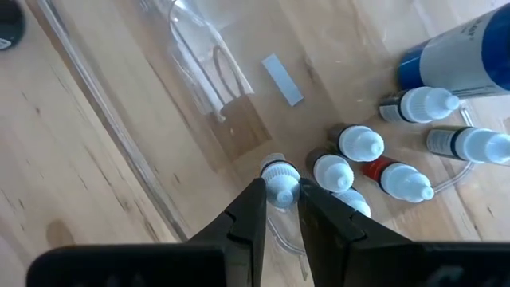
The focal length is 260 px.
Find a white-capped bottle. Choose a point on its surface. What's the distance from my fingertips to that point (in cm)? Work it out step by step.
Where the fingertips would meet: at (284, 187), depth ≈ 10.9 cm
White-capped bottle: at (468, 143), depth ≈ 13.5 cm
Forward = object depth - fingertip depth = 13.5 - 10.9 = 2.6 cm
Right of the fingertips ≈ 10.0 cm
Down from the fingertips ≈ -1.8 cm
Distance = √(forward² + right² + down²) = √(2.6² + 10.0² + (-1.8)²) = 10.5 cm
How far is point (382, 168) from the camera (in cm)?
14.5
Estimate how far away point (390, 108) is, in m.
0.15
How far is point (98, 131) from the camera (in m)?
0.16
